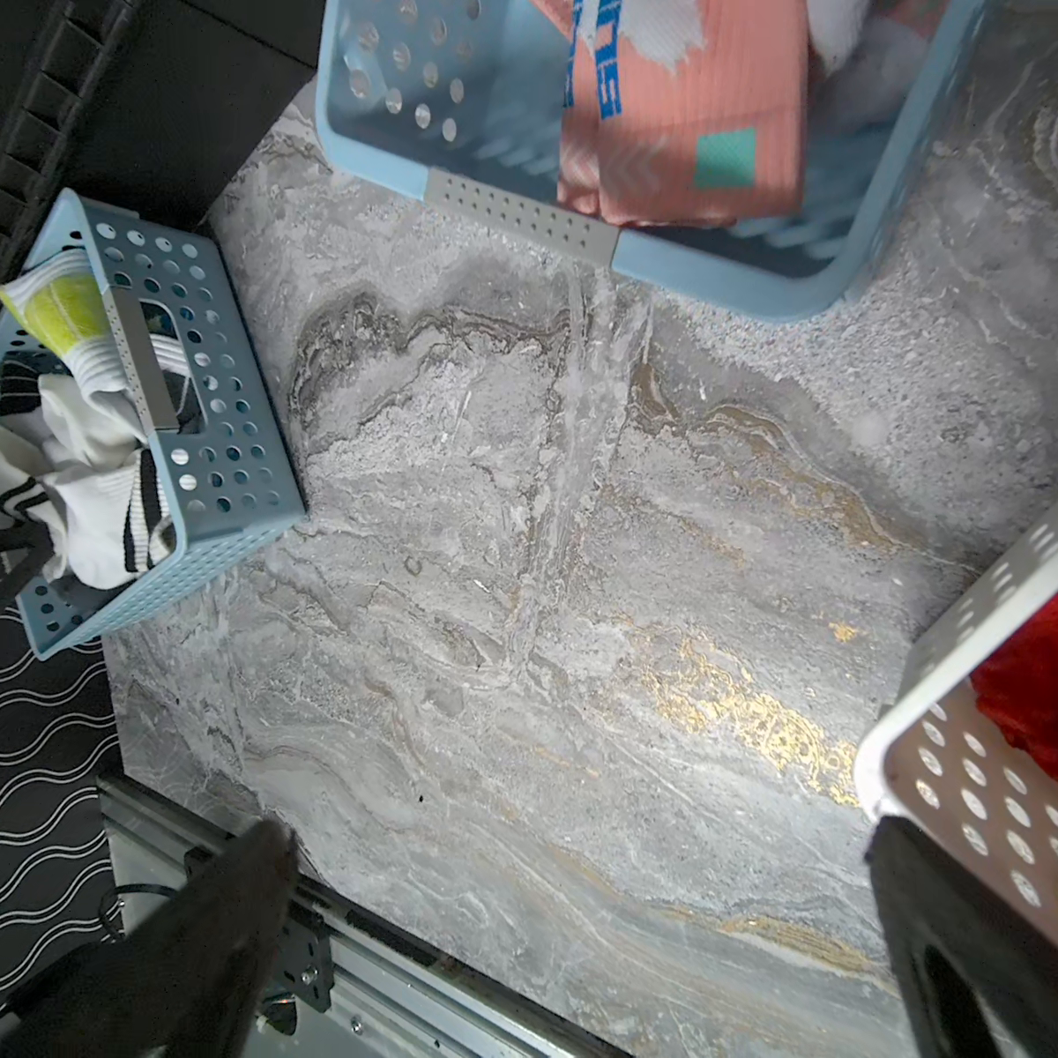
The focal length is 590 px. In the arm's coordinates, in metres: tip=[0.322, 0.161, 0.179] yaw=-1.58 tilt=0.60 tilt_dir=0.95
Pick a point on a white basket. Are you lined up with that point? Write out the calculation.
White basket: pixel (940, 769)
Spot straight below the gripper: (795, 600)
Offset right in the picture ~ 0.053 m
Offset up in the picture ~ -0.028 m
Picture right, in the arm's axes = (cos(yaw), sin(yaw)) = (cos(-1.58), sin(-1.58)) = (-0.009, -1.000)
Picture up, in the arm's axes = (-sin(yaw), cos(yaw)) = (1.000, -0.009)
Move = offset right * picture right + offset up * picture up = 0.053 * (-0.009, -1.000) + (-0.028) * (1.000, -0.009) = (-0.028, -0.053) m
Target = tip + move = (0.322, 0.161) + (-0.028, -0.053) = (0.294, 0.108) m
Length of the move = sqrt((-0.028)**2 + (-0.053)**2) = 0.060 m
Lined up (within 0.02 m)? 0.060 >= 0.02, so no
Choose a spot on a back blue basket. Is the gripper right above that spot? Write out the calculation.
Back blue basket: pixel (234, 501)
Spot straight below the gripper: (795, 600)
Offset right in the picture ~ -0.318 m
Offset up in the picture ~ 0.023 m
Picture right, in the arm's axes = (cos(yaw), sin(yaw)) = (cos(-1.58), sin(-1.58)) = (-0.009, -1.000)
Picture up, in the arm's axes = (-sin(yaw), cos(yaw)) = (1.000, -0.009)
Move = offset right * picture right + offset up * picture up = -0.318 * (-0.009, -1.000) + 0.023 * (1.000, -0.009) = (0.026, 0.318) m
Target = tip + move = (0.322, 0.161) + (0.026, 0.318) = (0.348, 0.479) m
Length of the move = sqrt(0.026**2 + 0.318**2) = 0.319 m
Lined up (within 0.02 m)? 0.319 >= 0.02, so no
